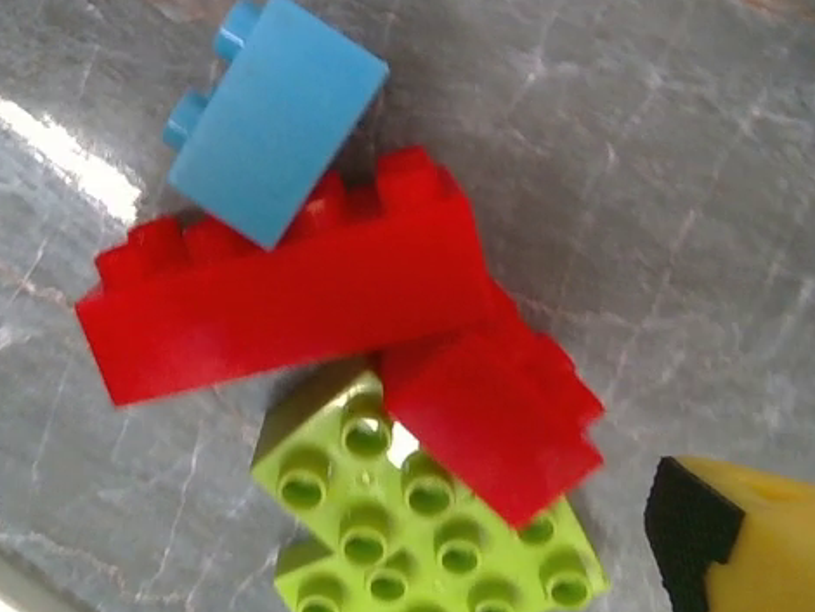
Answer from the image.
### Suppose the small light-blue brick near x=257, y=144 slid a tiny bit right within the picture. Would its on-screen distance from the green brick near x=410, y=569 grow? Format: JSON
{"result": "no"}

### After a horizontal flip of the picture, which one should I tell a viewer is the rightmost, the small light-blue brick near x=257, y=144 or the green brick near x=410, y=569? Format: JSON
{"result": "the small light-blue brick"}

